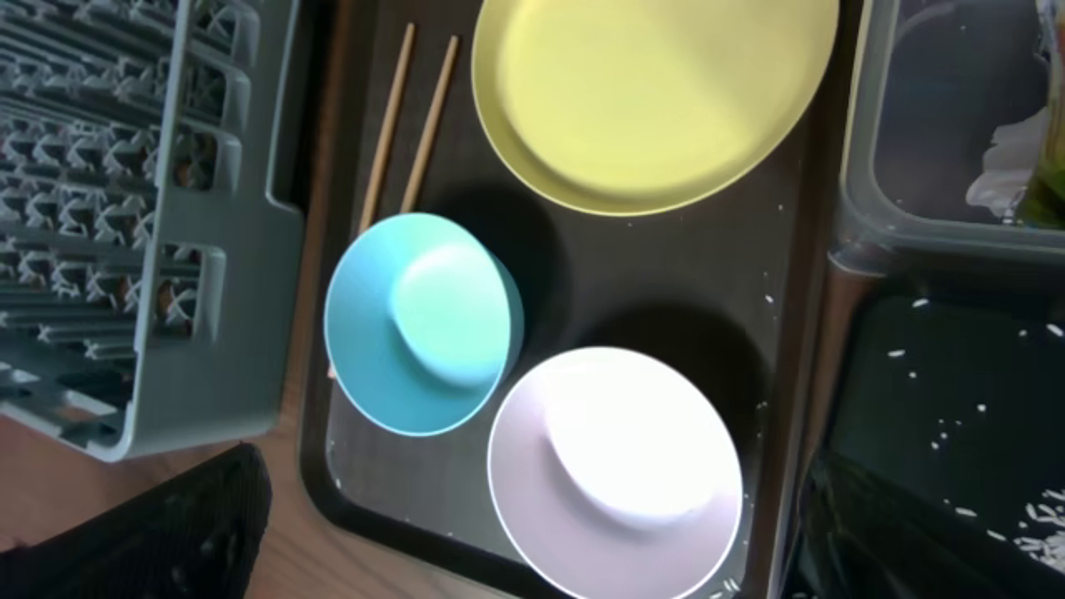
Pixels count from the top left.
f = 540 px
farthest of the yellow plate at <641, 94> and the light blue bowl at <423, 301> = the light blue bowl
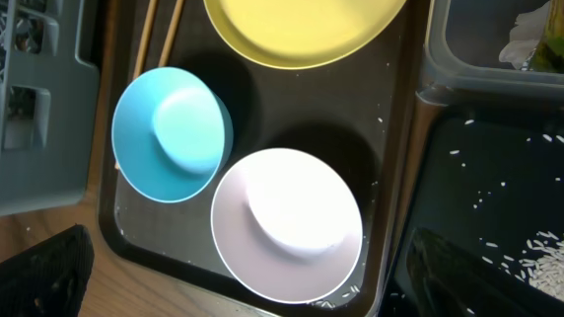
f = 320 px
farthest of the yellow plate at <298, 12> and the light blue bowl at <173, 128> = the light blue bowl
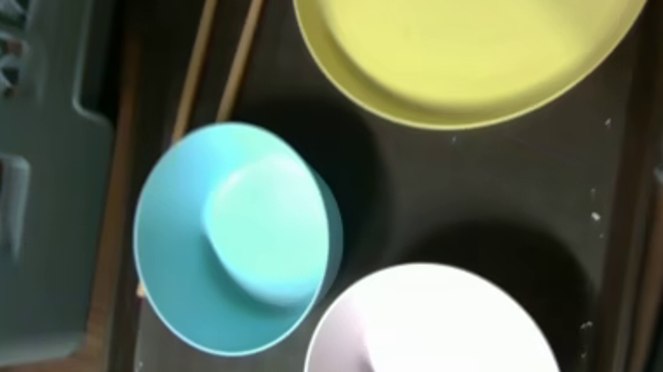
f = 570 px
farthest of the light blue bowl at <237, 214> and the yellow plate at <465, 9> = the light blue bowl
